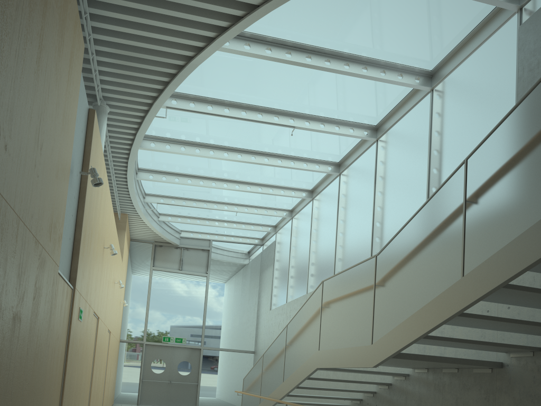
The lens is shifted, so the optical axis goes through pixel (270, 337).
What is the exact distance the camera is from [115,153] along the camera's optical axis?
881 cm

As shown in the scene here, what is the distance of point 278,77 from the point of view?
7.10m

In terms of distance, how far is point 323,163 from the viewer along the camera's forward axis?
10178 mm

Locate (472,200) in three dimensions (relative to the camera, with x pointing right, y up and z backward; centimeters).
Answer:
(159, 108, -355)

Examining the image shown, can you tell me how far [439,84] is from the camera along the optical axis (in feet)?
22.5

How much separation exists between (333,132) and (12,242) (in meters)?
7.20

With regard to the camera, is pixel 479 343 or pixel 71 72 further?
pixel 479 343

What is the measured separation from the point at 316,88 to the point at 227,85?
4.75 feet

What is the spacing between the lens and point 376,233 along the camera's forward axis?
8329 mm

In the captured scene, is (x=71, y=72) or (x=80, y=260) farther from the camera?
(x=80, y=260)

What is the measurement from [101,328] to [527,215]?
23.7ft

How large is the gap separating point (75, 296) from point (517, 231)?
14.1 feet

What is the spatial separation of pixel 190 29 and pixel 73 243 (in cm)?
296

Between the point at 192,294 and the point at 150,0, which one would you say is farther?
the point at 192,294

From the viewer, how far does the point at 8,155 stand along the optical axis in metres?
2.35

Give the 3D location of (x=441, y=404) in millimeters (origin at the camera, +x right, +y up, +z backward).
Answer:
(2306, -907, -6056)

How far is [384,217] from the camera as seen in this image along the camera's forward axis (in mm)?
8104

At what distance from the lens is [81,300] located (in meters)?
5.40

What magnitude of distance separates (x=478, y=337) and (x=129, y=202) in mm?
9533

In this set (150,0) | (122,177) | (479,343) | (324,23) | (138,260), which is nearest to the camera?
(479,343)

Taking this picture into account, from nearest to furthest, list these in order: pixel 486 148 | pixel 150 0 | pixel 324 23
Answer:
pixel 486 148 < pixel 150 0 < pixel 324 23

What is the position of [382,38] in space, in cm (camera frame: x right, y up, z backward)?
(155, 413, -622)

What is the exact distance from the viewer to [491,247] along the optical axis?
3295mm
